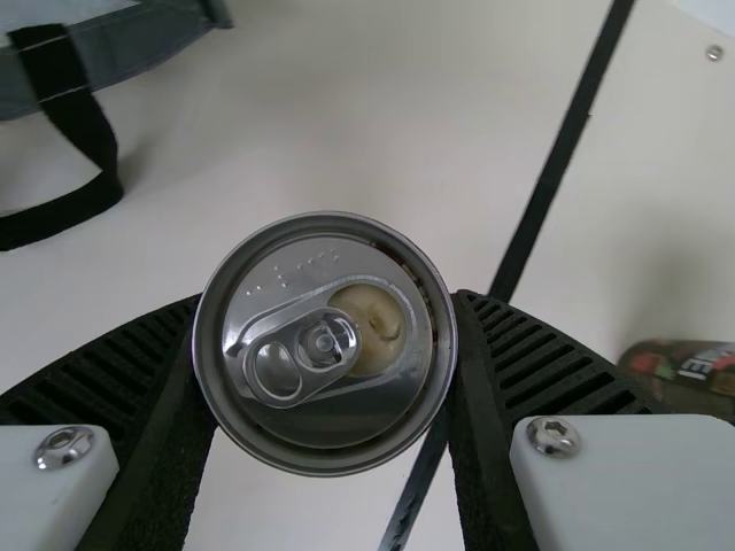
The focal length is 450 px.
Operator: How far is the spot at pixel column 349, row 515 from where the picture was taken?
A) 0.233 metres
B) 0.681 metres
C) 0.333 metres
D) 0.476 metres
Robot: C)
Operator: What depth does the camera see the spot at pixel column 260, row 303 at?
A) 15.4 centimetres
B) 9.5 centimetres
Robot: B)
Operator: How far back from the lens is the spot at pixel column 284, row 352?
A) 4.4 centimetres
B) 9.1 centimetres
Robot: B)
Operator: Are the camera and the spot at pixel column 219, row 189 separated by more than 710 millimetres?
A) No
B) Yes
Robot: A)
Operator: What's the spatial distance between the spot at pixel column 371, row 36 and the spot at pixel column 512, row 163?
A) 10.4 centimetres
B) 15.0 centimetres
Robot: B)
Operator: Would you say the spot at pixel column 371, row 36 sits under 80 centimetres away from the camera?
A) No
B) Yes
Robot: B)
